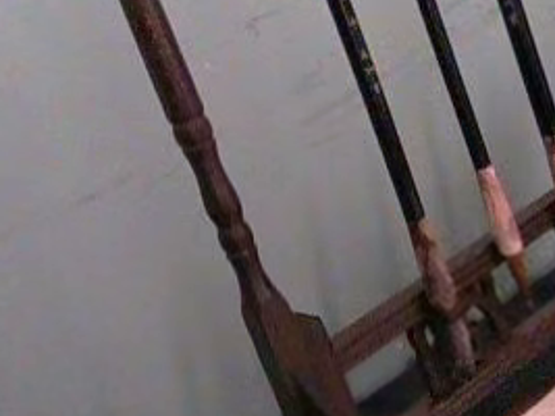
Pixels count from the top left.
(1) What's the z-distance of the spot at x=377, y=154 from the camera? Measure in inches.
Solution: 18.0 in
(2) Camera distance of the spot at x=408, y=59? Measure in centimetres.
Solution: 45.5 cm
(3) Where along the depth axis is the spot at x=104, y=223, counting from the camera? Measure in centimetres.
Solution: 38.8 cm
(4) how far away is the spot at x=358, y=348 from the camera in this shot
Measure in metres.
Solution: 0.293 m
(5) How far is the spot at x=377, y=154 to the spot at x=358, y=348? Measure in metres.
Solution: 0.184 m
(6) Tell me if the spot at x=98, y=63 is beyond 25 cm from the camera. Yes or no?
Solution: Yes
